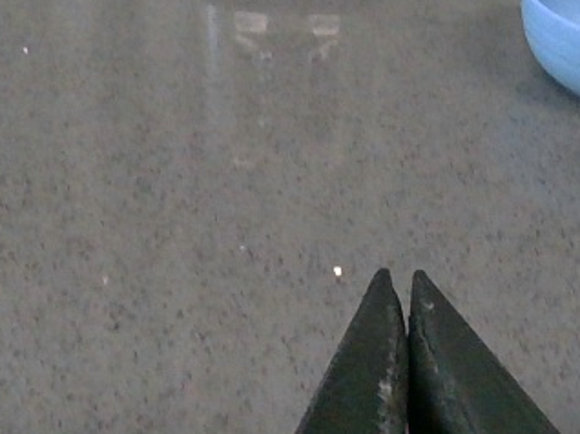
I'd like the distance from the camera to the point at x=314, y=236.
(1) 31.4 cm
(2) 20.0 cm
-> 1
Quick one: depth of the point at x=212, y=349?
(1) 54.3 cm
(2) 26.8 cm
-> 2
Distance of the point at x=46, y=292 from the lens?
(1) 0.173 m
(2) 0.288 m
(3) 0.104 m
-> 2
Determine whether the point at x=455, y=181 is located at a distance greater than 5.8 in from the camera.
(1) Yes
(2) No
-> 1
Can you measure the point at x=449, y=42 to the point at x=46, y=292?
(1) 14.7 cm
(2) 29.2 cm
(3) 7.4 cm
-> 2
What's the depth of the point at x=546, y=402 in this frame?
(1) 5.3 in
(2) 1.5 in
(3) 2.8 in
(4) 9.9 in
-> 4
